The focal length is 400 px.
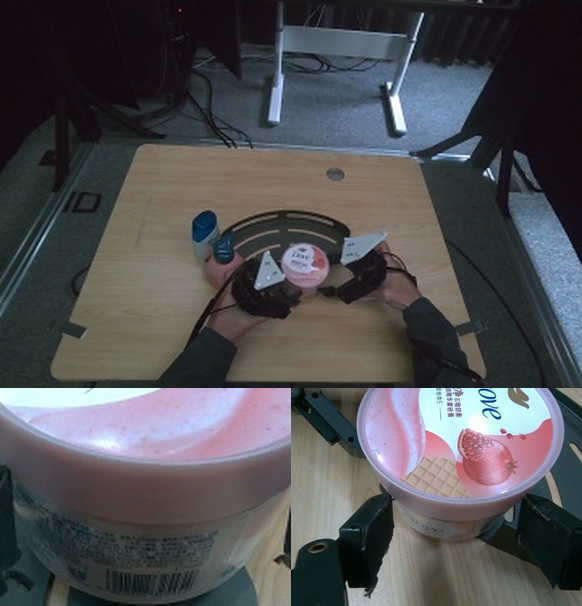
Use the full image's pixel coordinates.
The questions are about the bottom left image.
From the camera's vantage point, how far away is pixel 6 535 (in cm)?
8.6

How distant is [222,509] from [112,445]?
2.6cm

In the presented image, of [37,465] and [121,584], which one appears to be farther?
[121,584]

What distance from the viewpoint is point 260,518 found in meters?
0.09

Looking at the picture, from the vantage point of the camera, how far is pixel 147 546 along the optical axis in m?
0.09

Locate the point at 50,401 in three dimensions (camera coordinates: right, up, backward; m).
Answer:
(-0.018, 0.018, -0.075)

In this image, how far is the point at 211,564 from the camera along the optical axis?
101mm

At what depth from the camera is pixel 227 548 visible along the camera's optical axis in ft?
0.32

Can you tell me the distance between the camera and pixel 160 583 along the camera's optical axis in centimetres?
10.1

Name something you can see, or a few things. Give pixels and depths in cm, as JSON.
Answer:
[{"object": "tub", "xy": [158, 398], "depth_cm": 7.6}]

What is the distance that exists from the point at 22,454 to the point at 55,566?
0.152 ft

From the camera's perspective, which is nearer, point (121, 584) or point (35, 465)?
point (35, 465)

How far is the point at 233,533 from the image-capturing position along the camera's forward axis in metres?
0.09

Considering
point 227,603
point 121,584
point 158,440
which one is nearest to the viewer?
point 158,440

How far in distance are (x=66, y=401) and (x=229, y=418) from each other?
0.03m

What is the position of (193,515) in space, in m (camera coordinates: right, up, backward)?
(0.009, -0.003, -0.079)

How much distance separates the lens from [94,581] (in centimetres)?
10.6
